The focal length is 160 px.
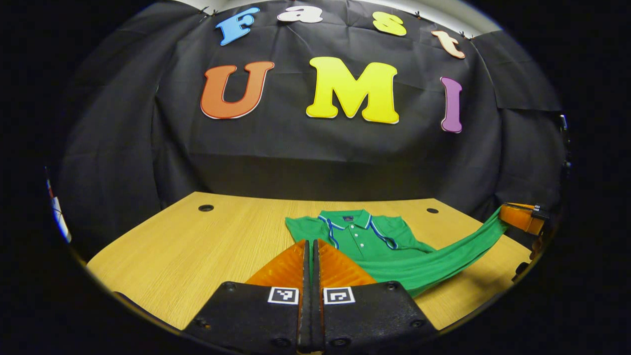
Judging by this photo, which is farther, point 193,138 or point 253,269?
point 193,138

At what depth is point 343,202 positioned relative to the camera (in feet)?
1.915

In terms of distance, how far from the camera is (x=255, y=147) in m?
0.509

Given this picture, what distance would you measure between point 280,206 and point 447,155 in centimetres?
83.5

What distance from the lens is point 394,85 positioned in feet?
1.730

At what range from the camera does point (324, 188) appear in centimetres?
56.4

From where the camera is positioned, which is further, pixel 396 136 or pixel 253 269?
pixel 396 136

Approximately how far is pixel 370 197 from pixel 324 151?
0.269m

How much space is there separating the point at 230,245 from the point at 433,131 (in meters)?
0.916

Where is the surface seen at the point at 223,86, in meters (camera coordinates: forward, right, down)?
(0.459, -0.362, -0.411)

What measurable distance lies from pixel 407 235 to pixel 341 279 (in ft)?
1.240

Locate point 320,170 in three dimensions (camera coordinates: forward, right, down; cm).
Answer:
(55.0, 1.7, -2.6)

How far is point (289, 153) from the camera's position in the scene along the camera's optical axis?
1.729 feet

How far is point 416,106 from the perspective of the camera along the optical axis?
0.551 m

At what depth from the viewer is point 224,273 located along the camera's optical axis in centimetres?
21.1

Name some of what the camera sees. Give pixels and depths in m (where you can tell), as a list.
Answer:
- green shirt [362,237]
- wooden table [195,247]: 0.261 m

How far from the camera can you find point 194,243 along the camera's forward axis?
0.901 feet
